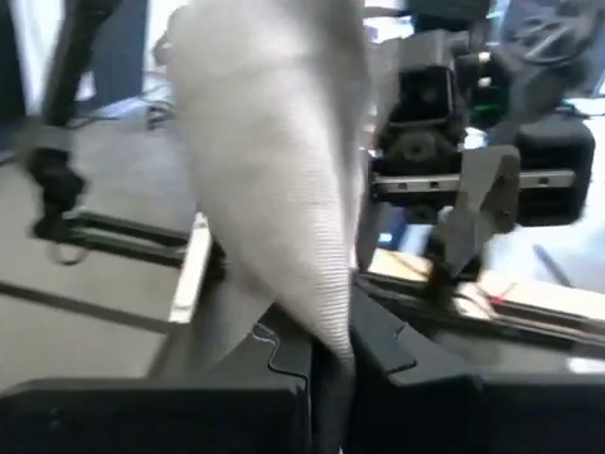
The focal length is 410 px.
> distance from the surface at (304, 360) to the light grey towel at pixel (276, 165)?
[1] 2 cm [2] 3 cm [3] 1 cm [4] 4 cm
4
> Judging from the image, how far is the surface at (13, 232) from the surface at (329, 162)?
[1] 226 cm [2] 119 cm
1
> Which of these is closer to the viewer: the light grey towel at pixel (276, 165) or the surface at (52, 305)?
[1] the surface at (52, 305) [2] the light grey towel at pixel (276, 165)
2
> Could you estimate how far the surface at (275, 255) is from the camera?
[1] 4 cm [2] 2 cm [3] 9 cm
3
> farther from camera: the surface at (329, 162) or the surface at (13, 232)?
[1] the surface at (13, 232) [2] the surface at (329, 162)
1
